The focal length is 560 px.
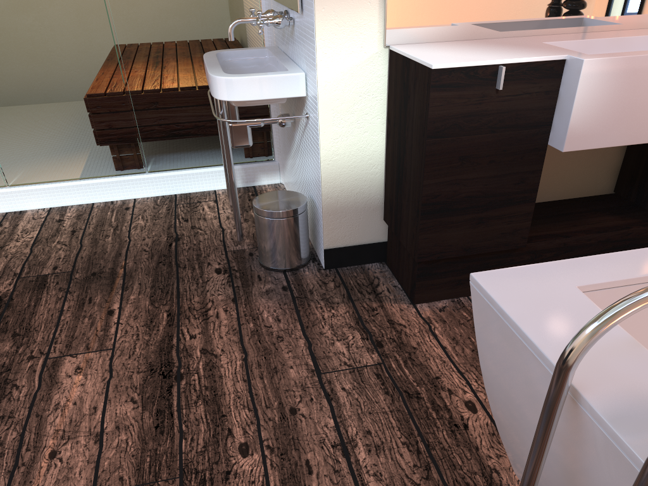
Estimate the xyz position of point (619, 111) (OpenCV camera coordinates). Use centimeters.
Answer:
(88, -46, 167)

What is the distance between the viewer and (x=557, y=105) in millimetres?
1704

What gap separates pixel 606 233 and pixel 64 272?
2.15 meters

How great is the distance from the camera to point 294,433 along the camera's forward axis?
155 cm

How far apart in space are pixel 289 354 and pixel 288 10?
4.37 ft

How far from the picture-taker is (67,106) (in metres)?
2.71

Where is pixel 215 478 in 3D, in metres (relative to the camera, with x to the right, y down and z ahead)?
(-0.28, 0.55, 1.44)

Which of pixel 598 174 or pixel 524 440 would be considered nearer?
pixel 524 440

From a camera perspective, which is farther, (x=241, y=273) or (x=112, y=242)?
(x=112, y=242)

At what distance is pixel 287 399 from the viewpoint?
5.46 feet

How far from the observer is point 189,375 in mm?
1764

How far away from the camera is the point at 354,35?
72.2 inches

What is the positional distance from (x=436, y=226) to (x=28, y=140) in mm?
2089

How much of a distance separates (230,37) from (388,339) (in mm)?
1307

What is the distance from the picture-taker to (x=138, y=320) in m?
2.03

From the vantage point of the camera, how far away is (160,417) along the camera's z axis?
1617mm

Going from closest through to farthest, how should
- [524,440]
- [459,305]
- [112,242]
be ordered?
[524,440] < [459,305] < [112,242]

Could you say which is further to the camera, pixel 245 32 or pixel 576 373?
pixel 245 32

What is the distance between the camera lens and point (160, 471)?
1.46 metres

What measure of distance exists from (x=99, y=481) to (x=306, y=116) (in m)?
1.38

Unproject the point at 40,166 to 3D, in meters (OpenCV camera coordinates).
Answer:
(-1.43, -0.50, 2.83)

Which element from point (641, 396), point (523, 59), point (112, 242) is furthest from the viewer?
point (112, 242)

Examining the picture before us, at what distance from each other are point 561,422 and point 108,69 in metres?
2.59
